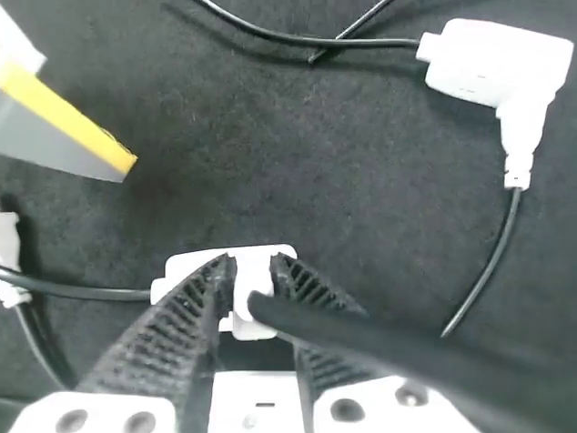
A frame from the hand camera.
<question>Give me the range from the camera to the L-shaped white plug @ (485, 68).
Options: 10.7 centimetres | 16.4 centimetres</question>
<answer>16.4 centimetres</answer>
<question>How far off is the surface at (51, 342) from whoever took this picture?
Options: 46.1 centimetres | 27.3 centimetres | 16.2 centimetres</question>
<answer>16.2 centimetres</answer>
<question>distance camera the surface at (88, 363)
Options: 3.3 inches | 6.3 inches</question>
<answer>6.3 inches</answer>
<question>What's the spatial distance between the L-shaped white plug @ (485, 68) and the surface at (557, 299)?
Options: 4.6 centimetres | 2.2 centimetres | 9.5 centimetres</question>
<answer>9.5 centimetres</answer>
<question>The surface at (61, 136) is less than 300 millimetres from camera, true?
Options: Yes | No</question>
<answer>Yes</answer>
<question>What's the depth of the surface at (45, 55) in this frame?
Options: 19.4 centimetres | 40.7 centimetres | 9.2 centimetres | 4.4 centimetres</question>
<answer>19.4 centimetres</answer>
